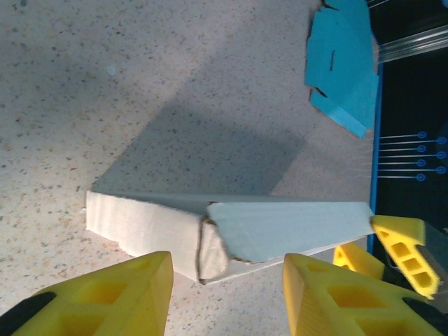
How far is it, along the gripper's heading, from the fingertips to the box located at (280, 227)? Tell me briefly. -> The box located at (280, 227): 36 millimeters.
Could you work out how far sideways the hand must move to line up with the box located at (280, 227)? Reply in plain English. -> 25 millimeters right to line up with the box located at (280, 227).
